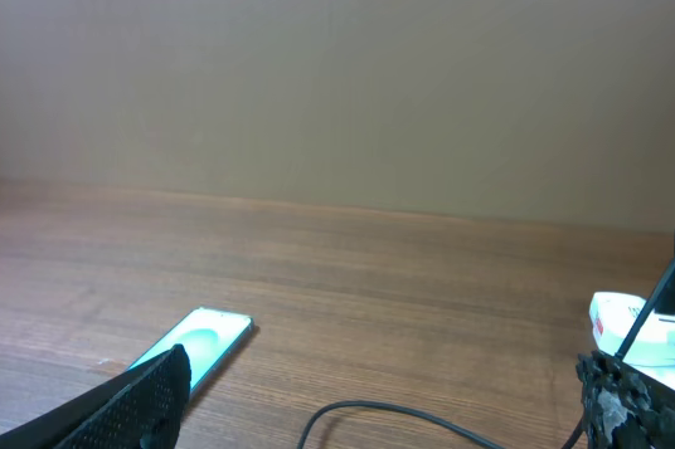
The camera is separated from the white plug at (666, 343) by 11.9 in.
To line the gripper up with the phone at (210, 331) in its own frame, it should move 6.5 in left and 6.9 in down.
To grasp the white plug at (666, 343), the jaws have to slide right.
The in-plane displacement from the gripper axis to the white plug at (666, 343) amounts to 8.2 in right and 5.4 in down.
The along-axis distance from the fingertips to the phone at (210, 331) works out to 8.9 in.
